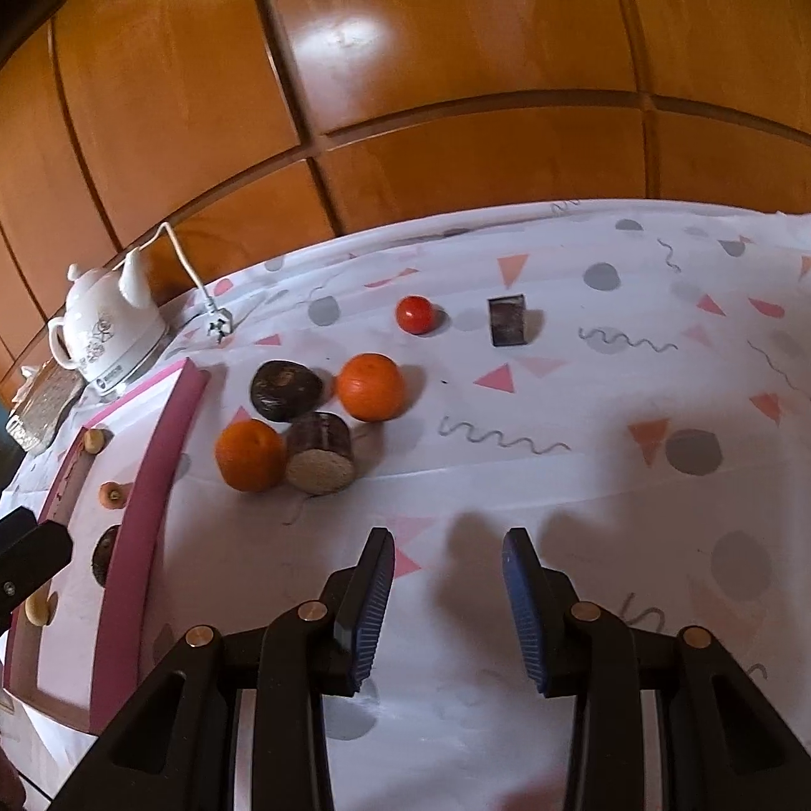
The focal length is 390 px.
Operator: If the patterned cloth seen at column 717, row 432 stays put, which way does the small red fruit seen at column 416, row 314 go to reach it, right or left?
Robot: Right
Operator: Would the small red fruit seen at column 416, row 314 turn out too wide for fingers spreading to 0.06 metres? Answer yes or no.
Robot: No
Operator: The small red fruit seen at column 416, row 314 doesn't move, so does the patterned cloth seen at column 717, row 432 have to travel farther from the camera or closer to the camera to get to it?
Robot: Farther
